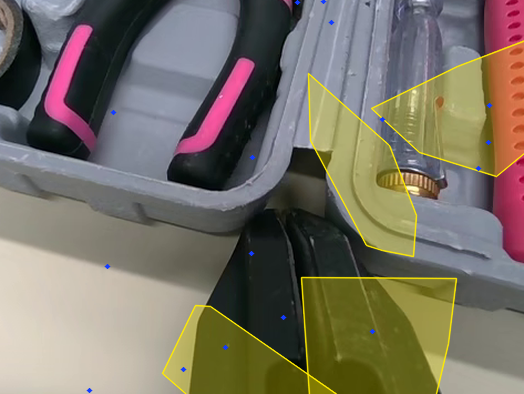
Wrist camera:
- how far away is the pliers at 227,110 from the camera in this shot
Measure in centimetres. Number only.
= 8.9
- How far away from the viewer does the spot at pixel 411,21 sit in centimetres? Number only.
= 11.5
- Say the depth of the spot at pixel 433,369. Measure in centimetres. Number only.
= 9.0
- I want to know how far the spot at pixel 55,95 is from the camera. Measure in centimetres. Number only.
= 8.8
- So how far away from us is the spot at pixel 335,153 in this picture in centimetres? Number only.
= 8.4
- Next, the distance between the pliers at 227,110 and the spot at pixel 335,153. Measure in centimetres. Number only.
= 2.4
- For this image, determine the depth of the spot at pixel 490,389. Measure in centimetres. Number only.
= 9.0
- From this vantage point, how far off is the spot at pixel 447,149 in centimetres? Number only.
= 10.5
